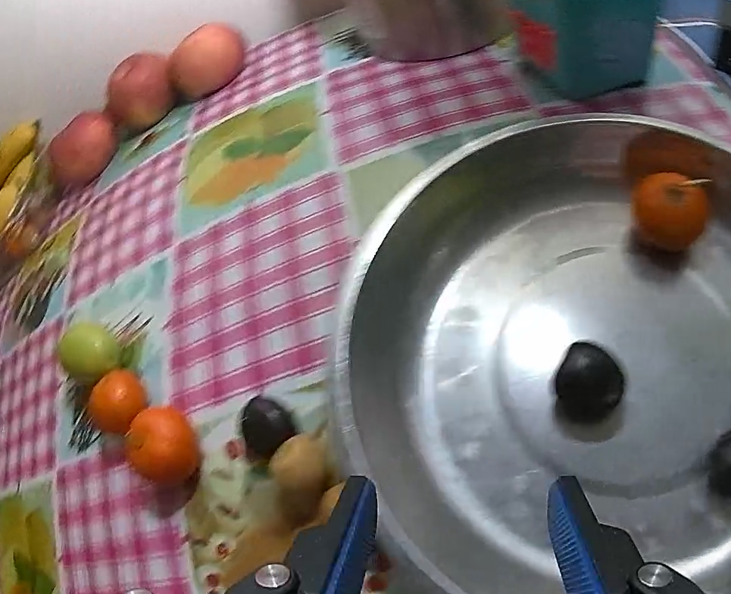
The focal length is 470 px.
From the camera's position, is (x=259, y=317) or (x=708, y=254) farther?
(x=259, y=317)

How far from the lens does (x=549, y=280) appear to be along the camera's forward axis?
19.8 centimetres

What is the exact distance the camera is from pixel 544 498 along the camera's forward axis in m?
0.155

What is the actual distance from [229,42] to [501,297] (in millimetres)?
346

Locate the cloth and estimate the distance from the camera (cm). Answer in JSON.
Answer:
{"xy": [248, 302], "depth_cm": 25.2}

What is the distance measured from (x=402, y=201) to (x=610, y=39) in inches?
6.14

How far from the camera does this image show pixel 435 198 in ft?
0.679

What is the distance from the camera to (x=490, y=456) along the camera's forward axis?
170 millimetres

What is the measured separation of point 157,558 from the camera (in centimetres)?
20.0

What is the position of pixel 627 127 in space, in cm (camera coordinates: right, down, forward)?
(12.1, -8.8, 19.0)

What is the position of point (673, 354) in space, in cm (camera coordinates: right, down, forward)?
(12.8, 2.1, 16.3)

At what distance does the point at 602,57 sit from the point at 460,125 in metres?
0.095

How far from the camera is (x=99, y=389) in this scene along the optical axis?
0.227 metres

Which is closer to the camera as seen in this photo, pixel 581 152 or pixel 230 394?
pixel 581 152

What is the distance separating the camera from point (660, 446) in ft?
0.486

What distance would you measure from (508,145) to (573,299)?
0.081m

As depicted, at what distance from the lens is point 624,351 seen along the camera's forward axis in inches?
6.75

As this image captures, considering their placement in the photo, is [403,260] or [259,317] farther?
[259,317]
